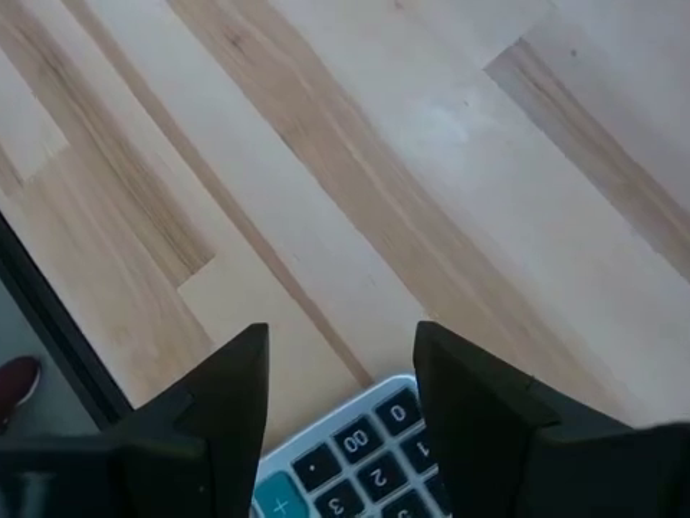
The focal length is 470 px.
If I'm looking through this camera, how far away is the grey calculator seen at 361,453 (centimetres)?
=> Depth: 19.4cm.
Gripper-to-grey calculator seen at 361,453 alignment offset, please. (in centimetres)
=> I'd say 1.8cm to the right and 8.8cm down.
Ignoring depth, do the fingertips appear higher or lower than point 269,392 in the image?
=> In the image, the fingertips appear higher than point 269,392.
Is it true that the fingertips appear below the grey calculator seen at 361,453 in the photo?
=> No.
